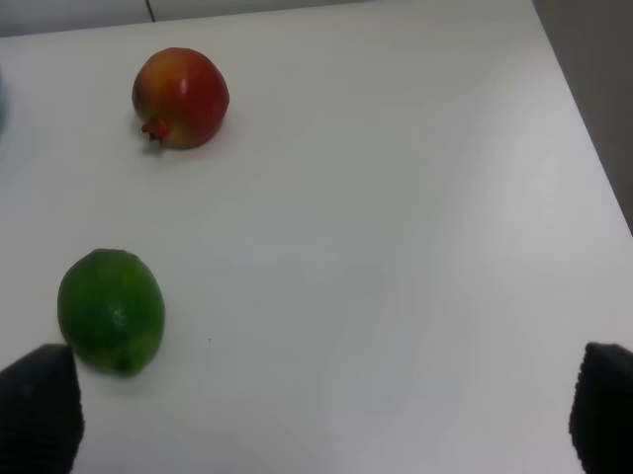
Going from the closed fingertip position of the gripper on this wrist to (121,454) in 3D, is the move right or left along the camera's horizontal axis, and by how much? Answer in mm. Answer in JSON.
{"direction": "left", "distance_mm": 118}

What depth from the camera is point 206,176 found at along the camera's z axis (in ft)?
1.624

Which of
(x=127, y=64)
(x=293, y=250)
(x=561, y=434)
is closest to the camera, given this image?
(x=561, y=434)

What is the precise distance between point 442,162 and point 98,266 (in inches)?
10.80

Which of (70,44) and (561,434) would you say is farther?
(70,44)

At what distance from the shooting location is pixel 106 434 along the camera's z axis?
1.194 feet

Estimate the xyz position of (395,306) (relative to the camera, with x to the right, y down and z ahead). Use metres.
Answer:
(0.052, 0.047, 0.407)

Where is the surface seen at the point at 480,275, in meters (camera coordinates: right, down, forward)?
(0.112, 0.026, 0.419)

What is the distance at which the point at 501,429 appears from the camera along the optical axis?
352mm

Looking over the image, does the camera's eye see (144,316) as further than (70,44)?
No

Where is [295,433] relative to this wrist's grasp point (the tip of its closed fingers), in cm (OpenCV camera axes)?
(-1.6, 8.5, 23.7)

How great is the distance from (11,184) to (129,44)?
202 mm

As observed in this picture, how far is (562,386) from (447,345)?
70 millimetres

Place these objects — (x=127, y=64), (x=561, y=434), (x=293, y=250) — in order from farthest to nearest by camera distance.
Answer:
(x=127, y=64) → (x=293, y=250) → (x=561, y=434)

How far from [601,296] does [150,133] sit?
35.6cm

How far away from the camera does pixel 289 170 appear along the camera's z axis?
49.4 centimetres

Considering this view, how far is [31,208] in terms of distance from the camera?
483mm

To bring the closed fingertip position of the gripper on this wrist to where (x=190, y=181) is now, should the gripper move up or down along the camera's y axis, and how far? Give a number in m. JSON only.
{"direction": "up", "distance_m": 0.076}

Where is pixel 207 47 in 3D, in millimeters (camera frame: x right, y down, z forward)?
(-112, -191, 609)

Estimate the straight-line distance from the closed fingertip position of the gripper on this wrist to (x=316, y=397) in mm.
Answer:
259

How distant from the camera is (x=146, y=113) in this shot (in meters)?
0.481

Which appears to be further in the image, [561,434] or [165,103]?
[165,103]

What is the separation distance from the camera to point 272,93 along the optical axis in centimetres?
55.8

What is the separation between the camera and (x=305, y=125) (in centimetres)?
52.7

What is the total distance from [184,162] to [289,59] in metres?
0.161

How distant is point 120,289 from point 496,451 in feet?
0.786

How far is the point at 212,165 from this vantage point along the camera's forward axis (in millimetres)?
503
